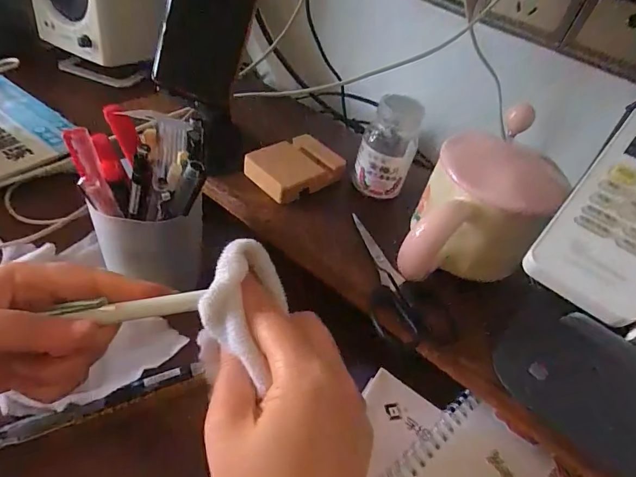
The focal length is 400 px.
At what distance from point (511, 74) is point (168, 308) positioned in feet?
1.30

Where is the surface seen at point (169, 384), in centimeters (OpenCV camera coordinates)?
(-10.6, 10.4, 28.6)

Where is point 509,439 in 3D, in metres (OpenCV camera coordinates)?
(0.130, 0.137, 0.272)

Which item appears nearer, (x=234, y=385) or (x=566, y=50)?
(x=234, y=385)

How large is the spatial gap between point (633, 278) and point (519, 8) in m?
0.31

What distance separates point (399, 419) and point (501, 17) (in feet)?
1.24

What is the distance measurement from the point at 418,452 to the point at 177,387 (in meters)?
0.17

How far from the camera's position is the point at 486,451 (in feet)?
0.87

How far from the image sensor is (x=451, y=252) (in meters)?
0.29

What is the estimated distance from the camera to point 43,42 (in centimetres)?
54.4

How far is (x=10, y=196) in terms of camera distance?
37.1cm

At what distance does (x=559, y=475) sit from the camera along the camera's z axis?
260mm

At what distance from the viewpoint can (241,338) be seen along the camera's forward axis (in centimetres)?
18.8

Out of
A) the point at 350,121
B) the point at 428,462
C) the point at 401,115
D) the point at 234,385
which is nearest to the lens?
the point at 234,385

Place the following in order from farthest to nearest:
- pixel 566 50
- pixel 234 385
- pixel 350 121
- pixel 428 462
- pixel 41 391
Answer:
pixel 350 121 > pixel 566 50 > pixel 428 462 > pixel 41 391 > pixel 234 385

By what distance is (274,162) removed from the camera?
1.186ft

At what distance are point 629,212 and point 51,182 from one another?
1.487 ft

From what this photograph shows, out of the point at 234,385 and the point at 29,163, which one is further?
the point at 29,163

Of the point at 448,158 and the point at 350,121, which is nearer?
the point at 448,158

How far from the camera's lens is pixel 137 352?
297 mm

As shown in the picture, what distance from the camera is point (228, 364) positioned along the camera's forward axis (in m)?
0.19

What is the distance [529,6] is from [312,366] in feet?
1.29

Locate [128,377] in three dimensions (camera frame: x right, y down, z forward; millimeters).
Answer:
(-132, 97, 279)
